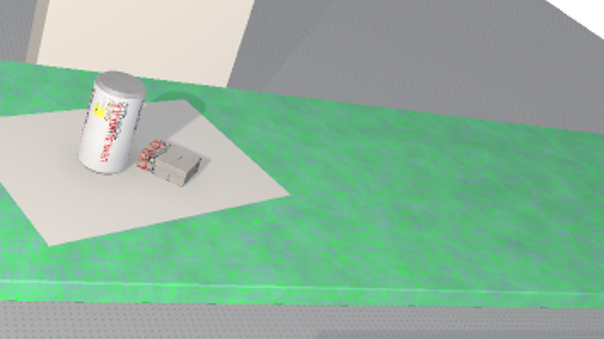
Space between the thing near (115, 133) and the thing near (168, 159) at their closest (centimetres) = 1.5
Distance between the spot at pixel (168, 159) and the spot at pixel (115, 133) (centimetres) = 9.7
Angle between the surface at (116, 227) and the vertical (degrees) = 89
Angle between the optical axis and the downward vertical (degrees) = 62
